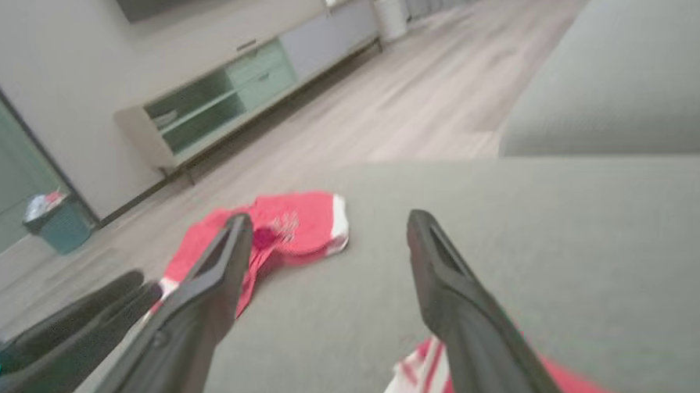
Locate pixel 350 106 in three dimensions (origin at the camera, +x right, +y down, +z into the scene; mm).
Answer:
(-2, -517, 2213)

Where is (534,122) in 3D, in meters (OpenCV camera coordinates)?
(0.257, -0.104, 0.553)

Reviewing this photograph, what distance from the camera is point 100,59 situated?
1.997m

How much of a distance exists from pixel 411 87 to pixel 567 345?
199.4 cm

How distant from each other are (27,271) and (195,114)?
4.026 feet

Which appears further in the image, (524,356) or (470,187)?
(470,187)

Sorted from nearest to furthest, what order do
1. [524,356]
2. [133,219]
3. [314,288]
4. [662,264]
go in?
[524,356]
[662,264]
[314,288]
[133,219]

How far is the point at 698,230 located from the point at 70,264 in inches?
87.43

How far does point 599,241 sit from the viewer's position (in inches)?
10.56

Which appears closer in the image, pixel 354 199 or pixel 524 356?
pixel 524 356

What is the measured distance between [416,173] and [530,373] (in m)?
0.411

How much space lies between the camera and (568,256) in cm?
26.6

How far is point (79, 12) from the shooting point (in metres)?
1.903

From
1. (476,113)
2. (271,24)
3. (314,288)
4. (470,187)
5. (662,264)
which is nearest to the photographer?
(662,264)

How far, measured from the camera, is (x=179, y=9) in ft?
7.532

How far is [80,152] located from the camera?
1967 millimetres

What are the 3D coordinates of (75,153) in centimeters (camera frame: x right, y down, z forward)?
(-146.7, -23.0, 194.6)

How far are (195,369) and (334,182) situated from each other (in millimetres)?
476

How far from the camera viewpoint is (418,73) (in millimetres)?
2234

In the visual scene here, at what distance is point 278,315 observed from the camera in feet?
1.096

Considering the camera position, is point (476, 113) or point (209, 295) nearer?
point (209, 295)

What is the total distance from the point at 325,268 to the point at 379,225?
0.233ft

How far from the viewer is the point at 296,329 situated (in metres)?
0.310
